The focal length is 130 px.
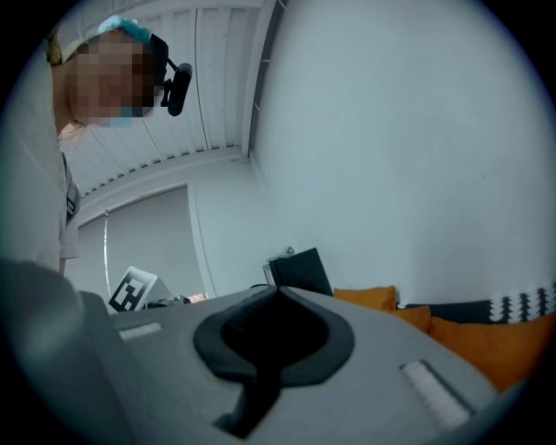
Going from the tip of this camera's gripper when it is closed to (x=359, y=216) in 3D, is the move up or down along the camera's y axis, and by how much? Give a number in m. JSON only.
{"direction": "up", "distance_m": 0.076}

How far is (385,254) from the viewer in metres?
0.49

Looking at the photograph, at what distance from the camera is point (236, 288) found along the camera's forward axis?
134.6 centimetres

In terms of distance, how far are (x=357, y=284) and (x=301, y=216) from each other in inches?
26.57

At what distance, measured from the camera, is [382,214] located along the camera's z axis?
0.48m

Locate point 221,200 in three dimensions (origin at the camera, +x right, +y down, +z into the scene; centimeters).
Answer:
(-77.7, -28.7, 168.2)

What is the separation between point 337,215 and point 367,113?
55.1 centimetres

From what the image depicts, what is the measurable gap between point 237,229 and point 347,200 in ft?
4.28

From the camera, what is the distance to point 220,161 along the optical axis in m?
1.88

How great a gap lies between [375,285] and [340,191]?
0.54m

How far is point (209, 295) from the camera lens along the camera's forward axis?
1.27 metres

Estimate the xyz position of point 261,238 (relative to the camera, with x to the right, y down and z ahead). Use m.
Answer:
(-0.214, 0.213, 1.604)

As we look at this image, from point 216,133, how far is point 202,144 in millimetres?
284

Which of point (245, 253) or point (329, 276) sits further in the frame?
point (245, 253)

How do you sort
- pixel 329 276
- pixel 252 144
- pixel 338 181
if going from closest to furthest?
1. pixel 338 181
2. pixel 329 276
3. pixel 252 144

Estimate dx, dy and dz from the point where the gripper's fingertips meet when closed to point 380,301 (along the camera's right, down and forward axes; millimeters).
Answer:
(446, 292, 322)

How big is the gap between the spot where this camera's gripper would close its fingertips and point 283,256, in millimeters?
858

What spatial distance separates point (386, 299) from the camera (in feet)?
1.35

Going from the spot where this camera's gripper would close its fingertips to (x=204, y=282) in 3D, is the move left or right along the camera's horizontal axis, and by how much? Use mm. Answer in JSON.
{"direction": "left", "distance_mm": 834}

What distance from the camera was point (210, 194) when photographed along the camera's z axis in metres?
1.68

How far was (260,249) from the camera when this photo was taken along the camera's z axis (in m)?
1.56

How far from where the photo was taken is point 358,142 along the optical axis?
49.7 centimetres

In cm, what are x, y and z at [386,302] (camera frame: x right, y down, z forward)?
(45.5, 34.1, 40.6)

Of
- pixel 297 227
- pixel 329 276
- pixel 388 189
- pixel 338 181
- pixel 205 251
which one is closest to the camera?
pixel 388 189

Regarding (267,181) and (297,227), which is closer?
(297,227)

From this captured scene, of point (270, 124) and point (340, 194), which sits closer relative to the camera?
point (340, 194)

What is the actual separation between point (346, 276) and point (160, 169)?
8.623 feet
